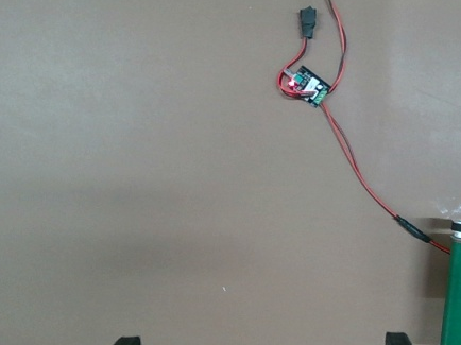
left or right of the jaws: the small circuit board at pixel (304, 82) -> right
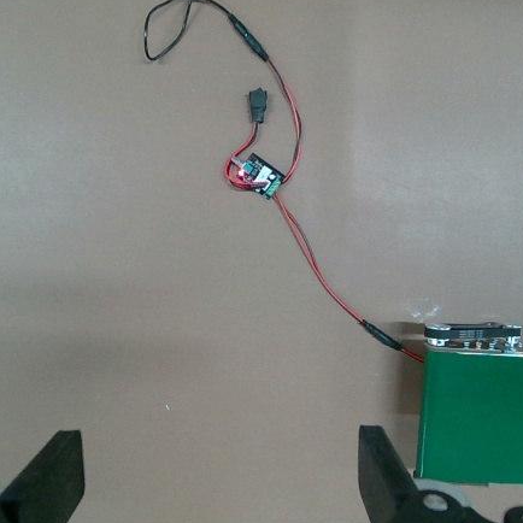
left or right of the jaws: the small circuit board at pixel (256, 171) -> right
